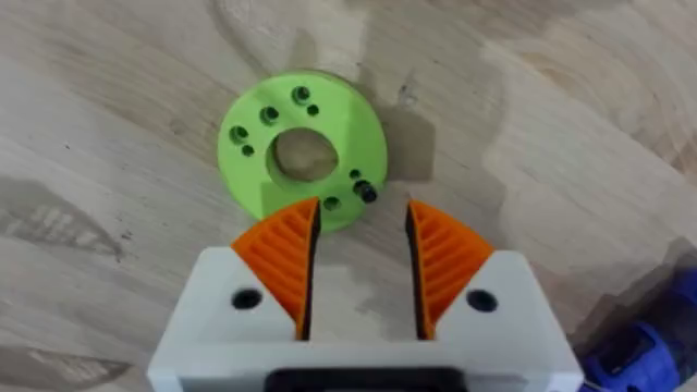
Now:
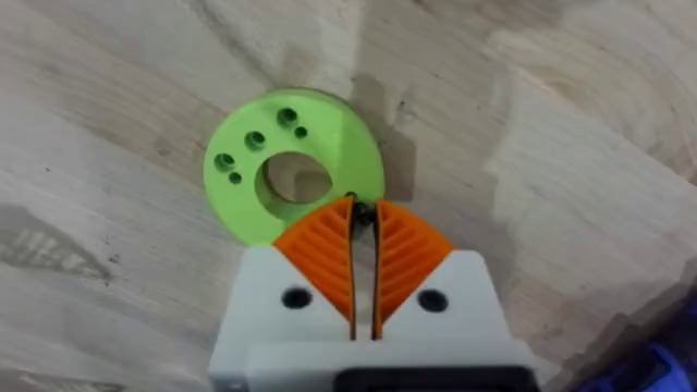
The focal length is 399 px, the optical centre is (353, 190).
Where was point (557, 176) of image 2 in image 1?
[548, 159]
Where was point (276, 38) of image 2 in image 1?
[287, 24]
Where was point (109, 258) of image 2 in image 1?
[122, 235]
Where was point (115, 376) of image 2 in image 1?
[122, 353]
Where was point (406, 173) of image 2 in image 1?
[407, 154]
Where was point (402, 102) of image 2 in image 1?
[404, 87]
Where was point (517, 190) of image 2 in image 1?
[511, 171]
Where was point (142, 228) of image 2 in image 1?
[154, 205]
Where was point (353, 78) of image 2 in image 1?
[358, 63]
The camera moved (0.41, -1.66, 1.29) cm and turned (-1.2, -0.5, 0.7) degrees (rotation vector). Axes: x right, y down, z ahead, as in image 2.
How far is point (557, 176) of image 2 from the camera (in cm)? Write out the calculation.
Match in image 1: (548, 159)
Lens distortion: small
Corrected for the turn = (548, 159) rotated by (1.2, 0.5, -0.7) degrees = (552, 148)
Parallax in y = 148 − 176 = -28 px
Pixels from centre = 148 − 190 = -42 px
Depth = (focal length × move down − pixels from centre × move ahead) ÷ parallax = (399 × (-1.66) − (-42) × 1.29) ÷ (-28) = (-662.34 − (-54.18)) ÷ (-28) = -608.16 ÷ (-28) = 21.7 cm
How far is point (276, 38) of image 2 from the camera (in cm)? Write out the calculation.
Match in image 1: (287, 24)
Lens distortion: small
Corrected for the turn = (287, 24) rotated by (1.2, 0.5, -0.7) degrees = (288, 15)
Parallax in y = 15 − 38 = -23 px
Pixels from centre = 15 − 190 = -175 px
Depth = (focal length × move down − pixels from centre × move ahead) ÷ parallax = (399 × (-1.66) − (-175) × 1.29) ÷ (-23) = (-662.34 − (-225.75)) ÷ (-23) = -436.59 ÷ (-23) = 19.0 cm
